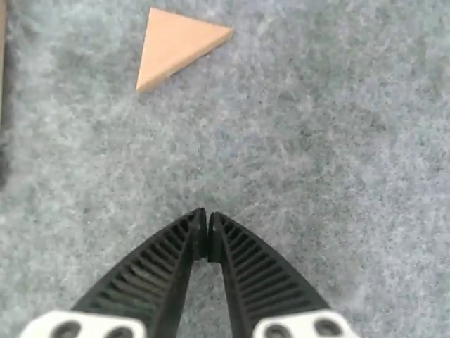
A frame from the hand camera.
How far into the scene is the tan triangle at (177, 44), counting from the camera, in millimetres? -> 130 mm
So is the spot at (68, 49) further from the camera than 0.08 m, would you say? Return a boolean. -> True
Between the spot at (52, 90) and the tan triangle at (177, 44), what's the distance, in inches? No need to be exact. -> 2 in
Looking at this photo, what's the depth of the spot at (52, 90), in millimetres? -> 125 mm
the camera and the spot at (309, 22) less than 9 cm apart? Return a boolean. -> False
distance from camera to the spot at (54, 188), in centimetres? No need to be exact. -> 12 cm
